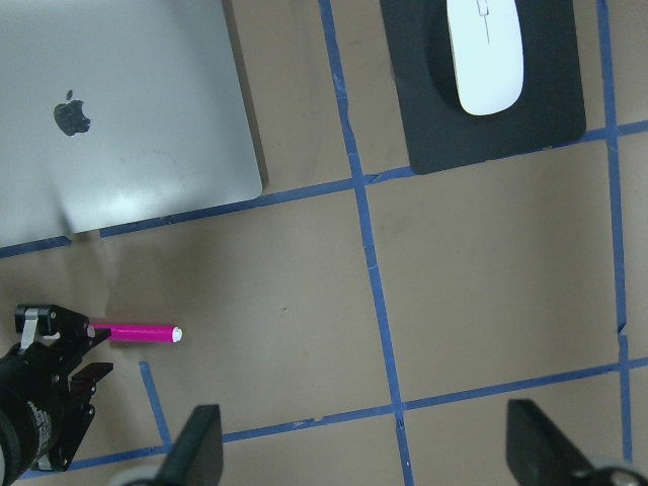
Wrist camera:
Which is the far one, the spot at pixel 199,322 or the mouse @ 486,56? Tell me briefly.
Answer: The spot at pixel 199,322 is further away.
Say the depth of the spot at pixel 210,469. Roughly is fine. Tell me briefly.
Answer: The camera is 13 cm from the spot at pixel 210,469.
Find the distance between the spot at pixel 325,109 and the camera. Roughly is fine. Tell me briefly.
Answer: That's 43 cm.
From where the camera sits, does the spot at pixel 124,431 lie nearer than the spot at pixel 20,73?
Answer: no
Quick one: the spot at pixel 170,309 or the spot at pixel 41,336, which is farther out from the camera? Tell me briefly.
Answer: The spot at pixel 170,309 sits farther back.
